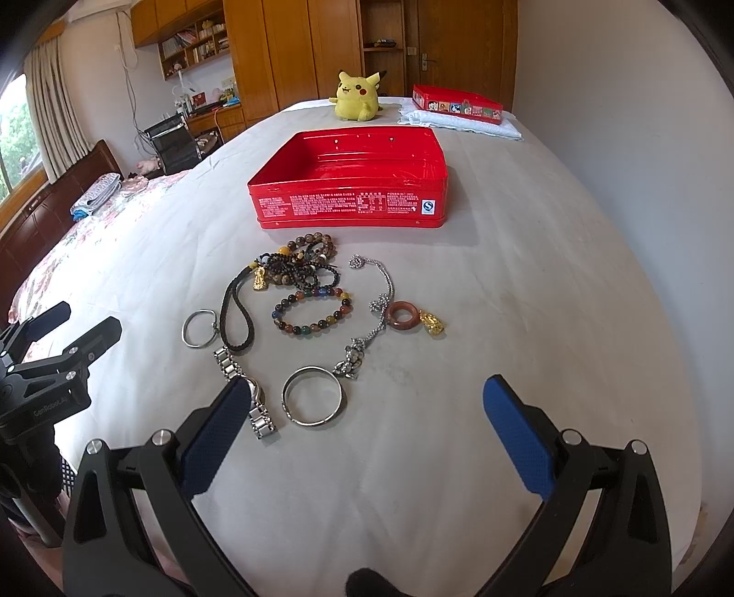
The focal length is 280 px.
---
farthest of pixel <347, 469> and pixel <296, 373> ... pixel <296, 373>
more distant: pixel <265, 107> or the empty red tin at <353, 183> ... pixel <265, 107>
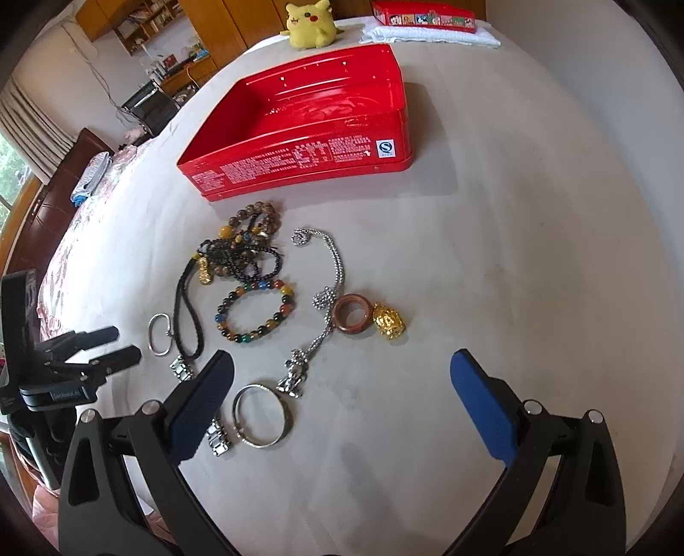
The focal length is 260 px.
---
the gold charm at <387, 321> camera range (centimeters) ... 17
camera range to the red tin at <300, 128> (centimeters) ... 19
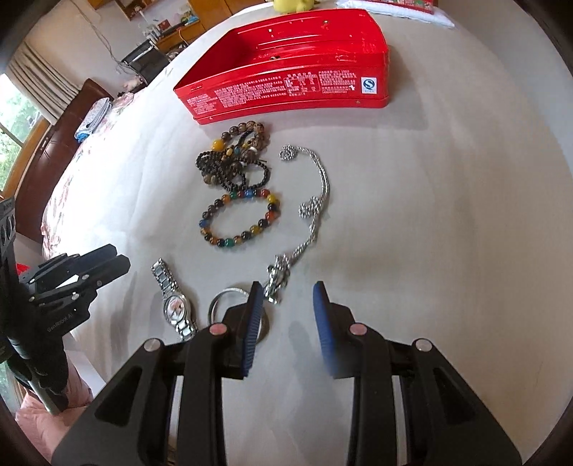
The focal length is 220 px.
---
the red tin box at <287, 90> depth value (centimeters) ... 19
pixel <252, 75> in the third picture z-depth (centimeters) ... 18
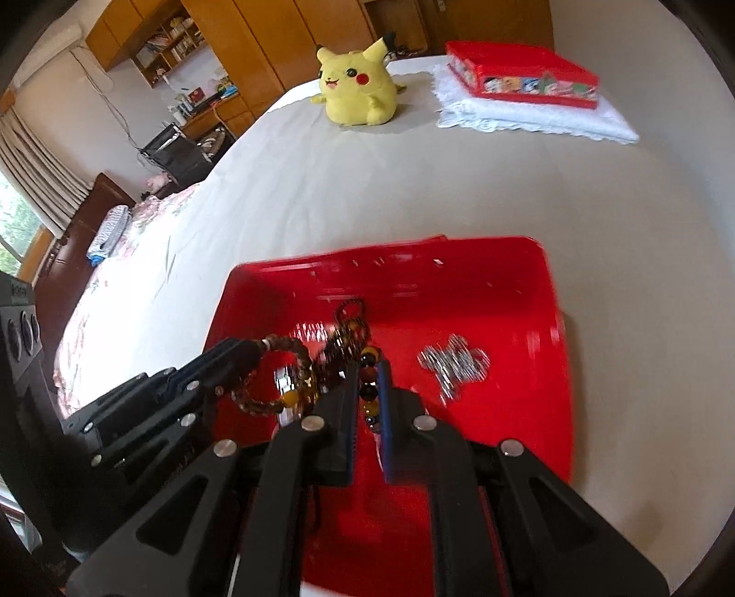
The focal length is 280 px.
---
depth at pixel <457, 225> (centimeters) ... 26
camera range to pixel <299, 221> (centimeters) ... 34
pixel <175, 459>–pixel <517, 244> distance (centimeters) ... 21
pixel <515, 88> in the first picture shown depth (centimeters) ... 181
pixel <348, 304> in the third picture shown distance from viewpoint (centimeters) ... 14
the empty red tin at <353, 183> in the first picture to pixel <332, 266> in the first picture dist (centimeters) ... 10
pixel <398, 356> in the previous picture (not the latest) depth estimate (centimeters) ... 7
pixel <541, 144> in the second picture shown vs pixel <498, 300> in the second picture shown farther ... pixel <541, 144> in the second picture shown
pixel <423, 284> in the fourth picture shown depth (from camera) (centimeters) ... 22
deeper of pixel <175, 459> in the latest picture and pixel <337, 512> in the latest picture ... pixel <337, 512> in the latest picture
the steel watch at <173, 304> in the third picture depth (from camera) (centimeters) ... 17
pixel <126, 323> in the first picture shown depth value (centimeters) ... 26
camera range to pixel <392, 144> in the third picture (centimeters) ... 17
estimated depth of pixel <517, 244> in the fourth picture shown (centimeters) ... 16
